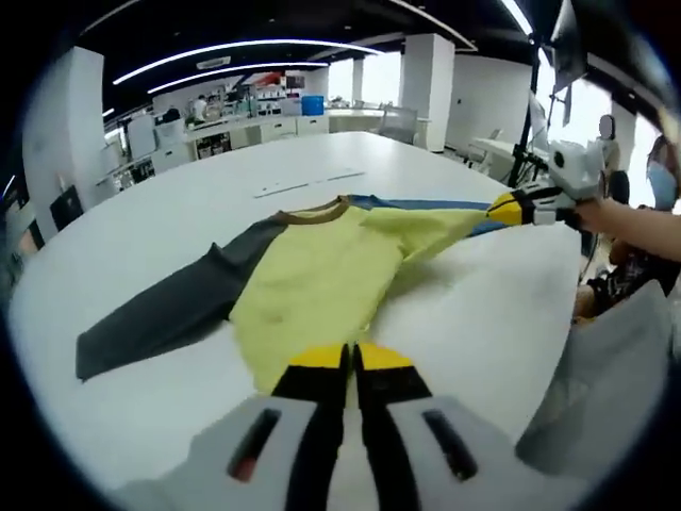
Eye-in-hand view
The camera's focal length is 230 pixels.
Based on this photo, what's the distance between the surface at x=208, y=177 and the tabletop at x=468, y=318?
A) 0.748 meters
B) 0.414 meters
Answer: A)
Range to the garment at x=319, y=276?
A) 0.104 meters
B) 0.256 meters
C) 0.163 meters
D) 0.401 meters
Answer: B)
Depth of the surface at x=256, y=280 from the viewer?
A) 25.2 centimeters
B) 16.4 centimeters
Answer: A)
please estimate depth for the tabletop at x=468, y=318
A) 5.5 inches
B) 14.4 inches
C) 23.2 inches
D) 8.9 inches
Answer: D)
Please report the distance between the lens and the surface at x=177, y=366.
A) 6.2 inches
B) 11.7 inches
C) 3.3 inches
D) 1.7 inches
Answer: A)
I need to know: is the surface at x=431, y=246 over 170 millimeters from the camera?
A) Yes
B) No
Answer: A)
